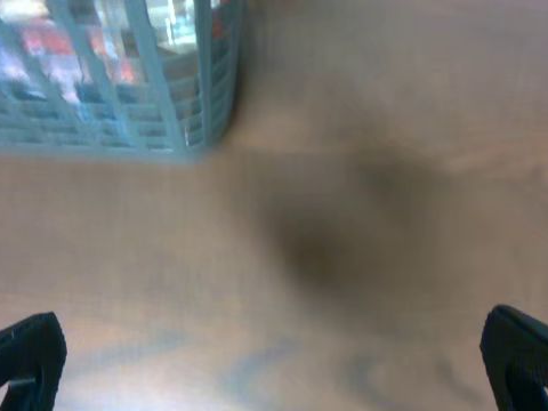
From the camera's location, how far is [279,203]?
34.7 cm

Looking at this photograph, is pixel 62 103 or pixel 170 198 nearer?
pixel 62 103

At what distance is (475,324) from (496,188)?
14.0 cm

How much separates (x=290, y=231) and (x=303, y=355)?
105 millimetres

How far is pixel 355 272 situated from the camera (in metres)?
0.325

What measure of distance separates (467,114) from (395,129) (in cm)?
8.8

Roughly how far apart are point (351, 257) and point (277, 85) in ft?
0.661

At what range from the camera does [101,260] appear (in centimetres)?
31.8

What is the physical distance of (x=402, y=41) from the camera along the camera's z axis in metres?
0.438

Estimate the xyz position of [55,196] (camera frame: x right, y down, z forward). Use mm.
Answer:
(-198, -8, 338)

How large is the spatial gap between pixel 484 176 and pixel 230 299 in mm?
280

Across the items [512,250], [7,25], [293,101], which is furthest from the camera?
[293,101]

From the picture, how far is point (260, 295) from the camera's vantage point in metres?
0.314

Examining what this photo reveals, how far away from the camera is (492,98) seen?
41.1cm

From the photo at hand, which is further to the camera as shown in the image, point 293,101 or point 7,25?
point 293,101

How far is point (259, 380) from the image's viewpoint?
0.948 feet

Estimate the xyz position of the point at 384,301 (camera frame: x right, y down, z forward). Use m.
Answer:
(0.095, 0.083, 0.316)

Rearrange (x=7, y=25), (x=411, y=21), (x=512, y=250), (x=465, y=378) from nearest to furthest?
1. (x=7, y=25)
2. (x=465, y=378)
3. (x=512, y=250)
4. (x=411, y=21)

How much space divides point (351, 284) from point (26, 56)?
0.913 feet

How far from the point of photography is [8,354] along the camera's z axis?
77 mm

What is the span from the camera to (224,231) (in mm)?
334

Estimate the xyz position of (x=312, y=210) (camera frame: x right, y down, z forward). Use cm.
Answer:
(3.6, 0.5, 34.5)

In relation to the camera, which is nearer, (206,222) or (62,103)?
(62,103)
